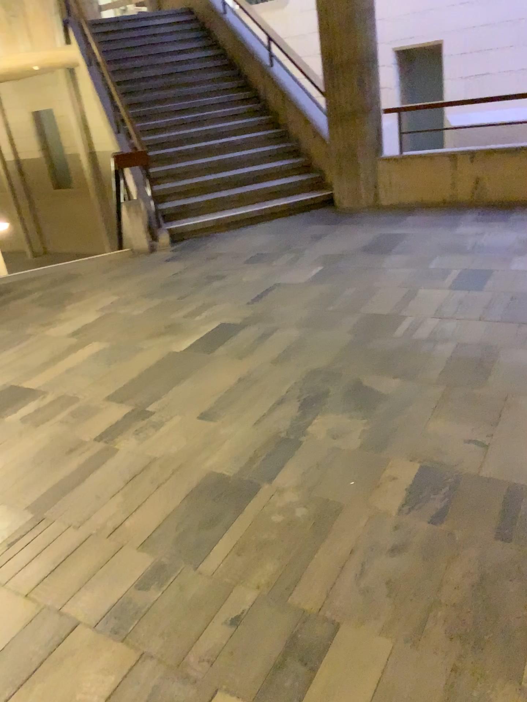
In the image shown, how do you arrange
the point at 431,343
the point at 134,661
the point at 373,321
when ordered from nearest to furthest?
the point at 134,661 → the point at 431,343 → the point at 373,321

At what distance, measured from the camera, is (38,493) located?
2.38 meters

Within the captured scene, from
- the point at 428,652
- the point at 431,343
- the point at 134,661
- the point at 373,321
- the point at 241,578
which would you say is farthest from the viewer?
the point at 373,321

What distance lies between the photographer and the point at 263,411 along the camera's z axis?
2711 millimetres

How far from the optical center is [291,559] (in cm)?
185

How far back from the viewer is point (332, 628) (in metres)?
1.60

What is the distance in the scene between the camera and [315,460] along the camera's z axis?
2309 millimetres

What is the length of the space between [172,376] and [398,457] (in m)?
1.41

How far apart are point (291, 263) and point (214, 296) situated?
789mm

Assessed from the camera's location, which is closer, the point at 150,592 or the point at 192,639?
the point at 192,639

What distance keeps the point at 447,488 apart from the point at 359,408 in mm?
645

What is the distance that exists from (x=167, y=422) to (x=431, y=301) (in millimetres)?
1836

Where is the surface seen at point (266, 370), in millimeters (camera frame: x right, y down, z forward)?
(21, 143, 3090)

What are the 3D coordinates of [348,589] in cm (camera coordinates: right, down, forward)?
(25, 72, 171)

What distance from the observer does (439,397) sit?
260 centimetres

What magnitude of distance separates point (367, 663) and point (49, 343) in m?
3.09

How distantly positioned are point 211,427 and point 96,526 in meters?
0.70

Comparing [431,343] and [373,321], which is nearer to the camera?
[431,343]

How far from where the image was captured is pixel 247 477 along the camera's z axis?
2273 mm

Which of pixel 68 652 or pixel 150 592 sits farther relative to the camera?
pixel 150 592

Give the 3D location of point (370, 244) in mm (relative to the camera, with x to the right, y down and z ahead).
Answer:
(909, -834, 4891)

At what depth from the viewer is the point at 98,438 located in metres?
2.70

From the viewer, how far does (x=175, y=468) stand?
2.40 m
